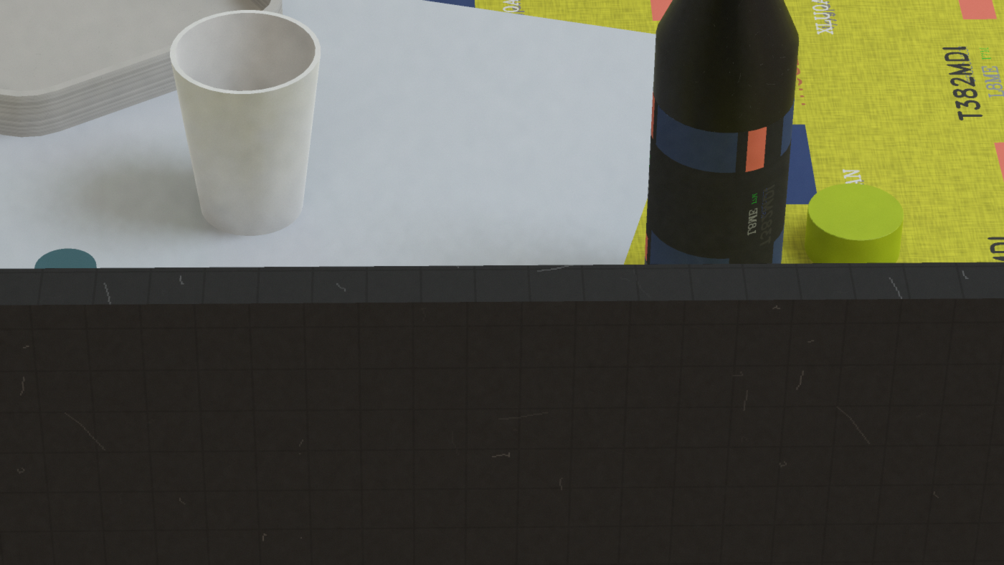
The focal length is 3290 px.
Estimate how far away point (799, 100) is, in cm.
202.8
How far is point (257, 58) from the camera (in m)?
1.914
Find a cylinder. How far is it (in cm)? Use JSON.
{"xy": [853, 225], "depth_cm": 188.2}
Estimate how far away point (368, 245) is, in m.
1.906
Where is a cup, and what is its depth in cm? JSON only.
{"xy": [247, 115], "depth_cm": 184.6}
